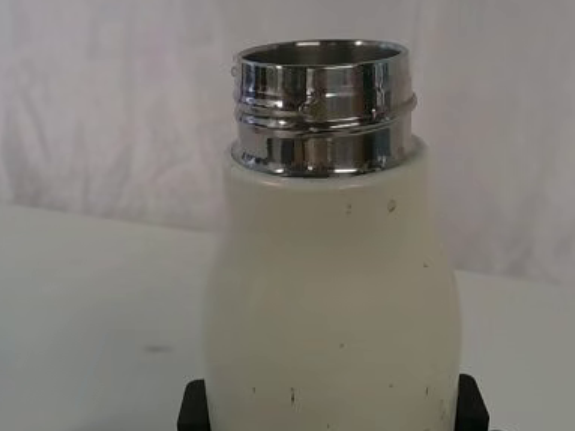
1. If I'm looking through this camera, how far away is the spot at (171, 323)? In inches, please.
16.7 in
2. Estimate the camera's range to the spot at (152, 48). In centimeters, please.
55.9 cm
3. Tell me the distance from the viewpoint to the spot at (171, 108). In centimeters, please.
57.9 cm
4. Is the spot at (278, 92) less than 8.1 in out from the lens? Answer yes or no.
yes
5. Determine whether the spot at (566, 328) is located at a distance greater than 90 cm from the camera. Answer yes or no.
no
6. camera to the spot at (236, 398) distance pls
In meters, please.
0.144 m
